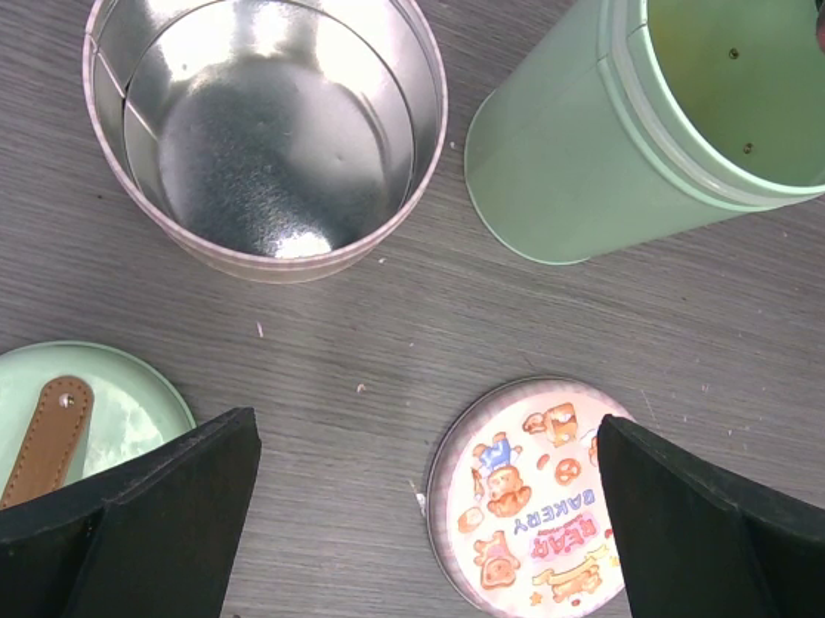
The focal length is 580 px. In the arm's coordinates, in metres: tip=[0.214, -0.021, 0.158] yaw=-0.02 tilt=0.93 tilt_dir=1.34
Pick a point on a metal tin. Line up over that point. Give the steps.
Metal tin: pixel (272, 129)
Spot straight below the gripper: (348, 394)
Offset right in the image ≈ -0.040 m
Offset up in the image ≈ 0.128 m
Image right, in the arm's axes = (cos(yaw), sin(yaw)) = (cos(-0.02), sin(-0.02)) = (1.000, -0.020)
Image up, in the arm's axes = (-sin(yaw), cos(yaw)) = (0.020, 1.000)
Move = offset right × image right + offset up × image up = -0.040 × (1.000, -0.020) + 0.128 × (0.020, 1.000) = (-0.037, 0.129) m
Target = tip + move = (0.214, -0.021) + (-0.037, 0.129) = (0.177, 0.108) m
Length of the move = √((-0.037)² + 0.129²) = 0.134 m
Already lined up (within 0.02 m)? 0.134 ≥ 0.02, so no
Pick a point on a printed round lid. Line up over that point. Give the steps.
Printed round lid: pixel (518, 516)
Spot straight below the gripper: (348, 394)
Offset right in the image ≈ 0.087 m
Offset up in the image ≈ -0.063 m
Image right, in the arm's axes = (cos(yaw), sin(yaw)) = (cos(-0.02), sin(-0.02)) = (1.000, -0.020)
Image up, in the arm's axes = (-sin(yaw), cos(yaw)) = (0.020, 1.000)
Move = offset right × image right + offset up × image up = 0.087 × (1.000, -0.020) + (-0.063) × (0.020, 1.000) = (0.086, -0.065) m
Target = tip + move = (0.214, -0.021) + (0.086, -0.065) = (0.300, -0.086) m
Length of the move = √(0.086² + (-0.065)²) = 0.108 m
Already lined up (within 0.02 m)? 0.108 ≥ 0.02, so no
